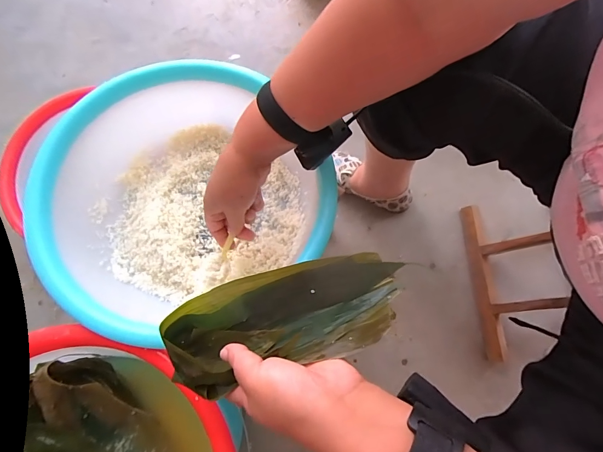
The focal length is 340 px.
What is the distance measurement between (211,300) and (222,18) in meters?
0.836

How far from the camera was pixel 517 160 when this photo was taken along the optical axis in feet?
1.366

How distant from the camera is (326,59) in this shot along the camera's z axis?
0.962 feet

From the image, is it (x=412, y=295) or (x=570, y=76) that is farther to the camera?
(x=412, y=295)

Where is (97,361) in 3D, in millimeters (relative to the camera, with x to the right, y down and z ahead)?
(-259, 173, 439)

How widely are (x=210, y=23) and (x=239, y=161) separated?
718 mm

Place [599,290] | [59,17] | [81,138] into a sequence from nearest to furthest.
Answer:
[599,290] < [81,138] < [59,17]

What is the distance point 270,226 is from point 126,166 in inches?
9.39

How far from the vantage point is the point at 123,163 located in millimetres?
520

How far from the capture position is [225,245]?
0.453 m

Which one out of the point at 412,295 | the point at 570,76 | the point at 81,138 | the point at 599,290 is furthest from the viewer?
the point at 412,295

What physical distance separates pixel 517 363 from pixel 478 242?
0.830ft

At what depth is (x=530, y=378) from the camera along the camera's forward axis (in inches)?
15.06

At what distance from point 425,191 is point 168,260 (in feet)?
1.889

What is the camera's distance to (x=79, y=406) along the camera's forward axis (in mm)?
411

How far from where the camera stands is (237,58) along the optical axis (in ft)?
2.901

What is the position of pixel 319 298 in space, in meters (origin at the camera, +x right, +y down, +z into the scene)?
(0.016, 0.065, 0.307)

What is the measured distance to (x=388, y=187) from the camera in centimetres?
68.8

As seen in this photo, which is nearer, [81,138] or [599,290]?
[599,290]

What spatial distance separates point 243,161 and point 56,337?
0.925ft

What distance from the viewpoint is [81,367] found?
1.398 ft

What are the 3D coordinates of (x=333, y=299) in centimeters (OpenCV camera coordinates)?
(2.9, 6.5, 30.5)
